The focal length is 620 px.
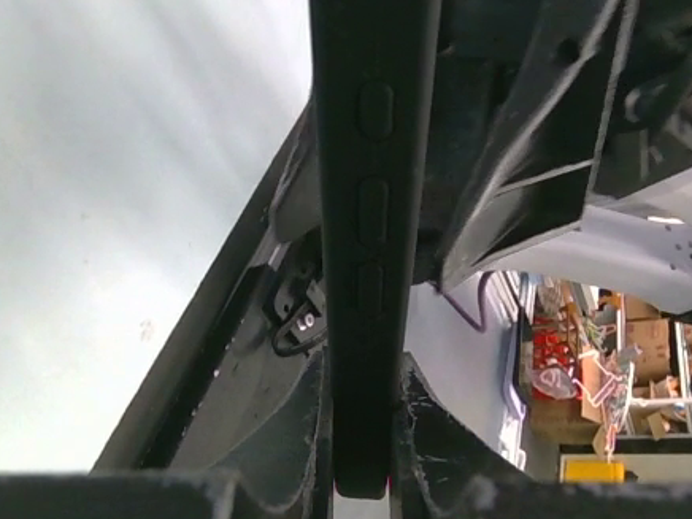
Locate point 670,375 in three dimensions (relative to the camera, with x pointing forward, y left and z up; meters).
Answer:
(4.089, -2.219, -0.790)

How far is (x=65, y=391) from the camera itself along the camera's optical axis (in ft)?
1.027

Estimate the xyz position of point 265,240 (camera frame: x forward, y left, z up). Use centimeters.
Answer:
(47.8, 6.1, 1.4)

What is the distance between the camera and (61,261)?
323 millimetres

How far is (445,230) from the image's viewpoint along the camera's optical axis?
0.605 ft

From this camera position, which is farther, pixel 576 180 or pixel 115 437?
pixel 115 437

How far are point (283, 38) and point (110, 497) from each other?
54.1 cm

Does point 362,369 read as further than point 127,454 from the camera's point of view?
No

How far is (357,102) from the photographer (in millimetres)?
65

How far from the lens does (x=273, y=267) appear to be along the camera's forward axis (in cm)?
47.0

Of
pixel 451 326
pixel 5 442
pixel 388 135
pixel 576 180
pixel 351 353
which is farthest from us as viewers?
pixel 451 326

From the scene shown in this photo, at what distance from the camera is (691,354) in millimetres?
4194

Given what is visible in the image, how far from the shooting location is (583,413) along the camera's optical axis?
380.1 centimetres

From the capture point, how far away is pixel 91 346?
330 mm

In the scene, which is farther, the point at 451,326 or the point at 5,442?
the point at 451,326

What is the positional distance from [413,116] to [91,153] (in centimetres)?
32.4

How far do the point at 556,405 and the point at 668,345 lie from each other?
973 millimetres

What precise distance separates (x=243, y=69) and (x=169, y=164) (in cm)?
12.4

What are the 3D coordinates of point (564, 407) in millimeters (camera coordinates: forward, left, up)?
(3856, -1396, -943)

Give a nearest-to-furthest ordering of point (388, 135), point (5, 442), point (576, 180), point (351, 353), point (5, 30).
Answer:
point (388, 135), point (351, 353), point (576, 180), point (5, 442), point (5, 30)

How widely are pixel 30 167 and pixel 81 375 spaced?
0.354ft

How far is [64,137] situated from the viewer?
338 mm

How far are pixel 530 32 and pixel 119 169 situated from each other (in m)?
0.253
